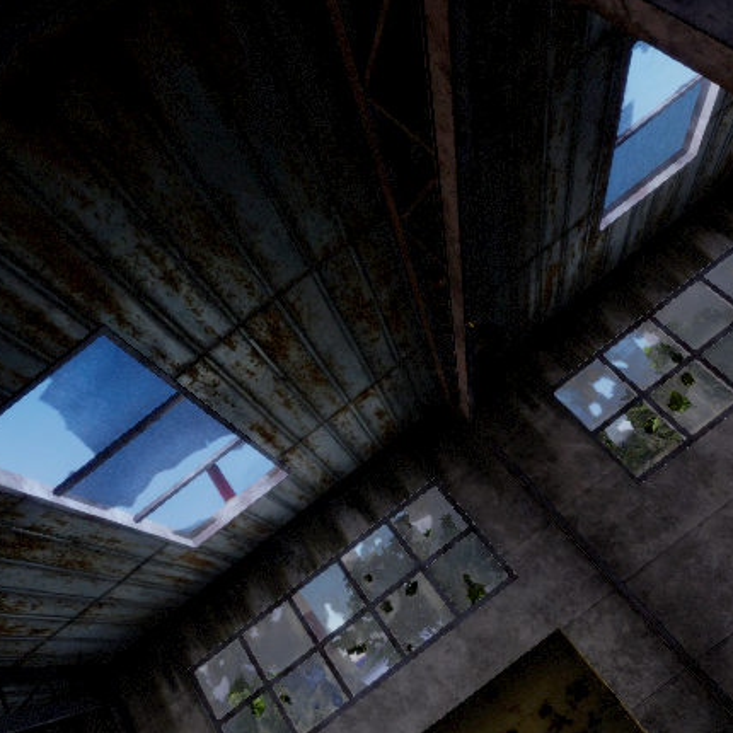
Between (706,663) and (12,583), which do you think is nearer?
(12,583)

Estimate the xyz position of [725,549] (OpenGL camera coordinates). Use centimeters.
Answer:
(533, -277, -831)

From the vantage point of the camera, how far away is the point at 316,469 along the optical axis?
892 cm

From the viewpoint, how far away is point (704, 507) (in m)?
8.60

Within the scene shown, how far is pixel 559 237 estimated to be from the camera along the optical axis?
848 cm

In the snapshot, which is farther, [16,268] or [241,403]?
[241,403]

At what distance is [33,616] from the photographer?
6903mm

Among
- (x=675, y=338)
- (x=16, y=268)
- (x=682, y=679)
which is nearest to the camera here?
(x=16, y=268)

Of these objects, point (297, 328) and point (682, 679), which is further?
point (682, 679)

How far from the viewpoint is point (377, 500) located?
9533 millimetres

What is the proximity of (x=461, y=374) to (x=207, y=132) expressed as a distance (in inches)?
189

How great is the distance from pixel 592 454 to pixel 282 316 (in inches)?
236

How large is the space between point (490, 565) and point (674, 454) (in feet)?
69.0

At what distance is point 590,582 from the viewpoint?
27.7ft

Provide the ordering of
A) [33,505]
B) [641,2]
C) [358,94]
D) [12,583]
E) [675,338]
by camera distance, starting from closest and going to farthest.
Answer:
[641,2], [358,94], [33,505], [12,583], [675,338]

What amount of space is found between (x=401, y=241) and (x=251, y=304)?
5.96 feet

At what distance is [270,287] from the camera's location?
5581 mm

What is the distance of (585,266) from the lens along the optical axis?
9.69m

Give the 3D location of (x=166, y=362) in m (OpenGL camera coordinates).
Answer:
(-2.03, 0.03, -5.38)

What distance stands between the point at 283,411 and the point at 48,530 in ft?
10.4

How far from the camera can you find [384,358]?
783cm

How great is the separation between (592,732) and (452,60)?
8.92m

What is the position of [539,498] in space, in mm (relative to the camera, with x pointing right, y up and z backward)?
(2760, -2155, -8830)
